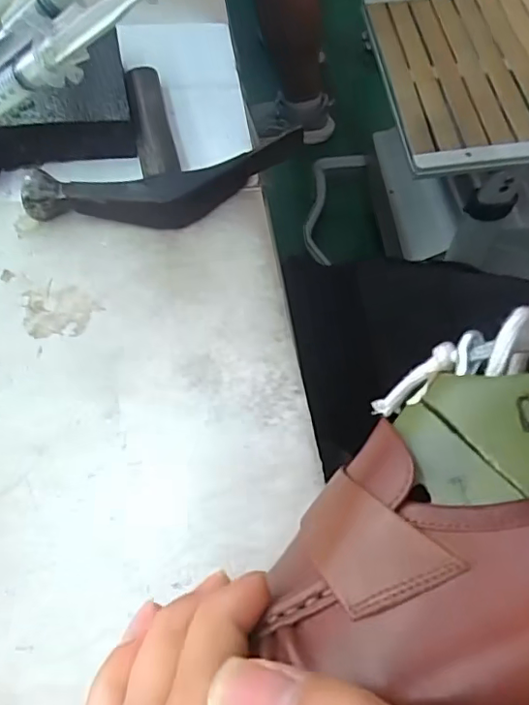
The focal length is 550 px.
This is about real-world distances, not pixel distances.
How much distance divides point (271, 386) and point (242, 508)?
0.198 ft

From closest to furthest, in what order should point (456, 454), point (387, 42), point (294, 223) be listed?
point (456, 454) → point (387, 42) → point (294, 223)

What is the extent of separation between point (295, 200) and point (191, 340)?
0.95m

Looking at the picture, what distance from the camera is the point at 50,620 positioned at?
0.775ft

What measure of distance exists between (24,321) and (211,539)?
15.3cm

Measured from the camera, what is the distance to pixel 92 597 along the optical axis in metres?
0.24

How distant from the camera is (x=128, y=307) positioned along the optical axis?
29.7cm

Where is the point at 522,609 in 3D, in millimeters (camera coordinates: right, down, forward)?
(65, 65, 147)

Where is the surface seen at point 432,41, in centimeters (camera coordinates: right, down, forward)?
(24.7, -45.8, 78.0)

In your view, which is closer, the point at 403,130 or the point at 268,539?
the point at 268,539

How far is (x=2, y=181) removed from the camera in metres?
0.34

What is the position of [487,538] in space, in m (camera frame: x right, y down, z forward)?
(0.060, 0.050, 0.155)

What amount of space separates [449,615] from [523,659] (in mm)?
19

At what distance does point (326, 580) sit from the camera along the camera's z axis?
164 mm

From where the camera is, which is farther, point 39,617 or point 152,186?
point 152,186

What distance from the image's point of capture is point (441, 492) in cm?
17.0

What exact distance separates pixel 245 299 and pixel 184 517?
116 mm

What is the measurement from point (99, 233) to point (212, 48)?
0.19 m

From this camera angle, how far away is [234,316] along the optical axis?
0.965 feet

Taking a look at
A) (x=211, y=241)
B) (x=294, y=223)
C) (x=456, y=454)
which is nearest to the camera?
(x=456, y=454)

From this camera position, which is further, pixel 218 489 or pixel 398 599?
pixel 218 489

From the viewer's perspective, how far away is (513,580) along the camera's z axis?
15.0 centimetres

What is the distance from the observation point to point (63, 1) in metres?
0.30
